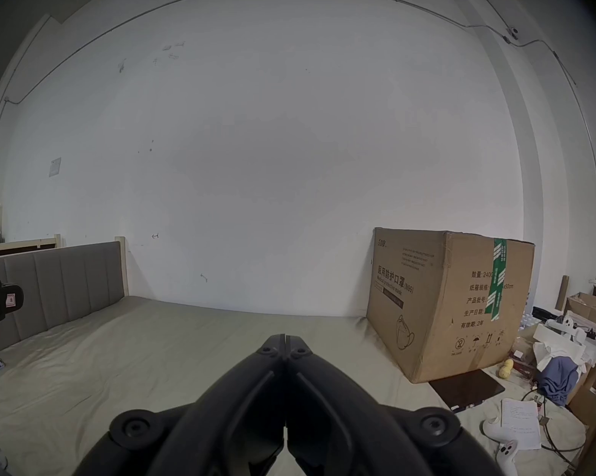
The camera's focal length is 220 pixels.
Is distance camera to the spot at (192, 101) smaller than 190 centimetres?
yes

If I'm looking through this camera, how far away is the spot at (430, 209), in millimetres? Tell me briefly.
Looking through the camera, the spot at (430, 209) is about 1127 millimetres away.

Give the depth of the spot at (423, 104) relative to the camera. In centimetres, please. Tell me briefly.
From the lens, the spot at (423, 104) is about 108.4 centimetres away.

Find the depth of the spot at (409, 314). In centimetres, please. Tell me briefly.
In this image, the depth of the spot at (409, 314) is roughly 67.6 centimetres.

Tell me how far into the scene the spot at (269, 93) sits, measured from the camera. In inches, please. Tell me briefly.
From the viewpoint of this photo, the spot at (269, 93) is 42.6 inches away.

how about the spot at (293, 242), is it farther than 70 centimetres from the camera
yes

